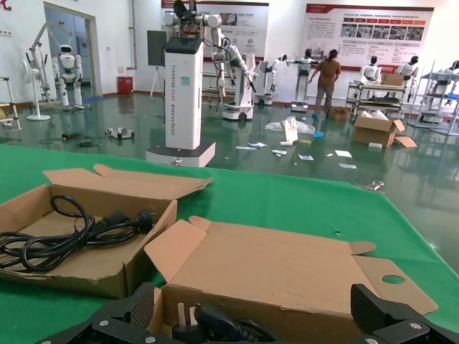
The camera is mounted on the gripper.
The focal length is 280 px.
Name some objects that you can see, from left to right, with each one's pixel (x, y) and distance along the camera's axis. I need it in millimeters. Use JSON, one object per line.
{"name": "white standing fan", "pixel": [29, 74], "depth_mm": 4886}
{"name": "black power cable", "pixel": [35, 254], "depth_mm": 366}
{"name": "white humanoid robot", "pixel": [72, 64], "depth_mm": 5165}
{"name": "open cardboard box", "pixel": [116, 271], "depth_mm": 314}
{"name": "red bin", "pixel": [125, 84], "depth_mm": 6642}
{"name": "white humanoid robot", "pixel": [183, 49], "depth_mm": 2372}
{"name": "black power cable", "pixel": [215, 325], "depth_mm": 253}
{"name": "white humanoid robot", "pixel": [242, 108], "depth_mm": 5530}
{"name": "wall poster board", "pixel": [245, 24], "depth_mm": 6274}
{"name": "white humanoid robot", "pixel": [265, 98], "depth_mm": 6656}
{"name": "open cardboard box", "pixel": [297, 286], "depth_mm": 319}
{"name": "white humanoid robot", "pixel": [300, 104], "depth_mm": 6512}
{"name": "clear plastic bag", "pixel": [302, 127], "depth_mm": 5022}
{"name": "metal cart", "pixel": [360, 96], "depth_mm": 6067}
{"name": "open cardboard box", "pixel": [368, 130], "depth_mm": 4384}
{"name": "white humanoid robot", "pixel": [371, 72], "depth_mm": 6017}
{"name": "wall poster board", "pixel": [394, 34], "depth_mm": 5828}
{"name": "white humanoid robot", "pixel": [409, 72], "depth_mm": 5709}

